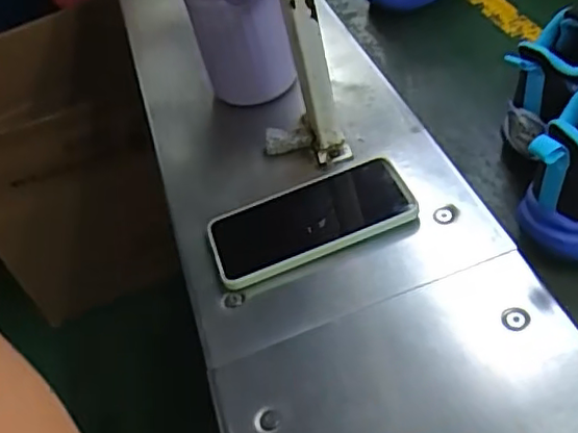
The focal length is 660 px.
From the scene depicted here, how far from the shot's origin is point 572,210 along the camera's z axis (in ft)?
1.484

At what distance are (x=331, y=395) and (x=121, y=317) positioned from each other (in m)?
1.092

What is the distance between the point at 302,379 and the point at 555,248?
0.209 m

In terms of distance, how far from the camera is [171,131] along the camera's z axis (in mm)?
680

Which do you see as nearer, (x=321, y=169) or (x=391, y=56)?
(x=321, y=169)

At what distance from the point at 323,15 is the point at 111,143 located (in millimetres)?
532

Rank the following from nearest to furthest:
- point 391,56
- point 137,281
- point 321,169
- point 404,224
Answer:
point 404,224 < point 321,169 < point 391,56 < point 137,281

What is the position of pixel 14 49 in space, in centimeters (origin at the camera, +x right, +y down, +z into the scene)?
(-53.3, -32.5, 131.7)

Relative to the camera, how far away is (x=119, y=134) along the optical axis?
1.129 meters

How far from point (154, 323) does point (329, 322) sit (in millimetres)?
1043

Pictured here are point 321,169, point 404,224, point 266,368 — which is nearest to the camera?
point 266,368

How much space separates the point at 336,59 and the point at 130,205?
650mm

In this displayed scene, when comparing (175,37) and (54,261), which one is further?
(54,261)

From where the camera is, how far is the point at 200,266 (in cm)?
53.4

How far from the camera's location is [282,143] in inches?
23.84

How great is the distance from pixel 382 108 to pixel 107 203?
0.739 meters

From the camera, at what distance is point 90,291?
4.589 feet

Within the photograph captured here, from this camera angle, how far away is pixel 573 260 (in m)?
0.487

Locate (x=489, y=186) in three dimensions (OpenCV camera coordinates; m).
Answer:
(0.172, -0.025, 0.556)

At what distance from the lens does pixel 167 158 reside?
0.659 meters

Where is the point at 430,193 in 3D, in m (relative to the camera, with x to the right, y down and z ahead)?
(0.117, -0.019, 0.541)

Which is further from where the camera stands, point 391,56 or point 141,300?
point 141,300

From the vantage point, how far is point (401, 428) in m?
0.401
